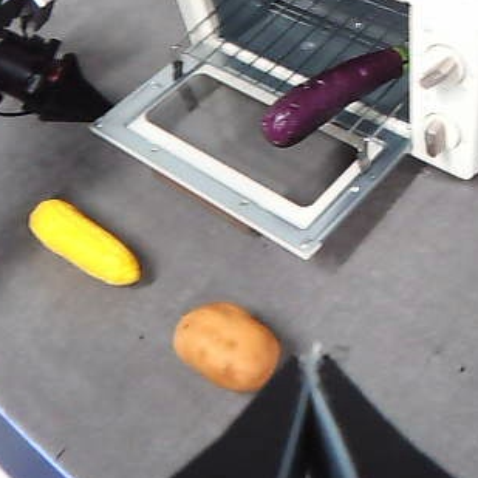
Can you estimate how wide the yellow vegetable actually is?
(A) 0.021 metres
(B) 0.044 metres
(B)
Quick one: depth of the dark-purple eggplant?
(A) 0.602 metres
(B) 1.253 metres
(A)
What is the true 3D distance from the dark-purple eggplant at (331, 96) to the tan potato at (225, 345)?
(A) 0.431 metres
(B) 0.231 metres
(B)
